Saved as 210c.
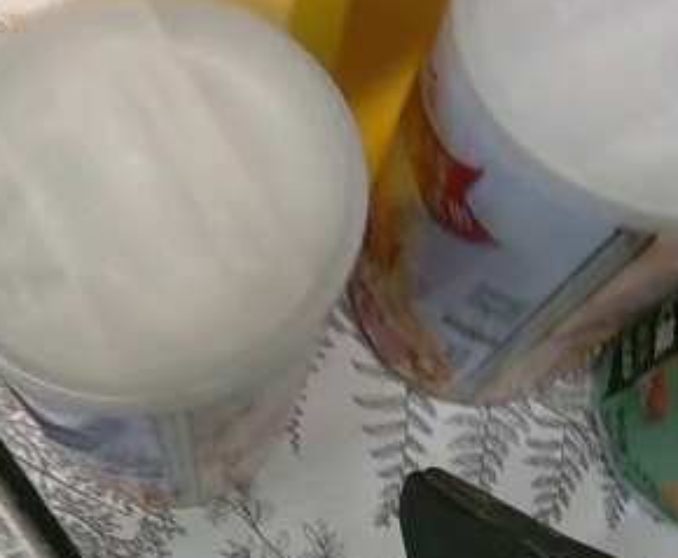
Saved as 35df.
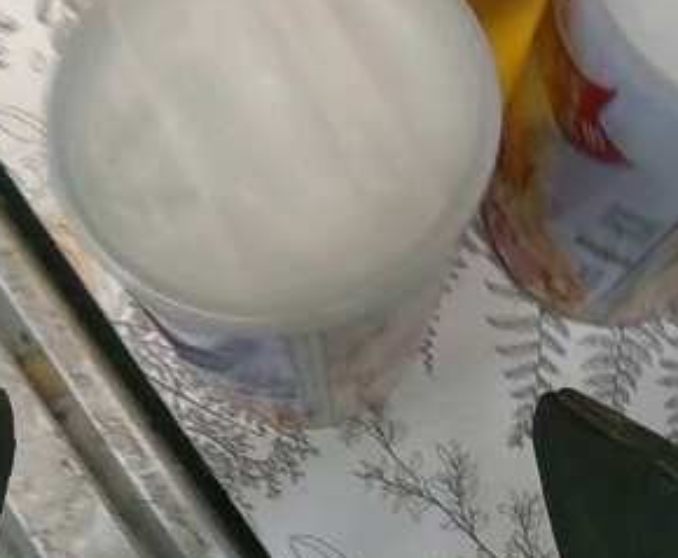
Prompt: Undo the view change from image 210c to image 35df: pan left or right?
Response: right

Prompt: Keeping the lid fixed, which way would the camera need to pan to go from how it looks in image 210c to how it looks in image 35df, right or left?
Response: left

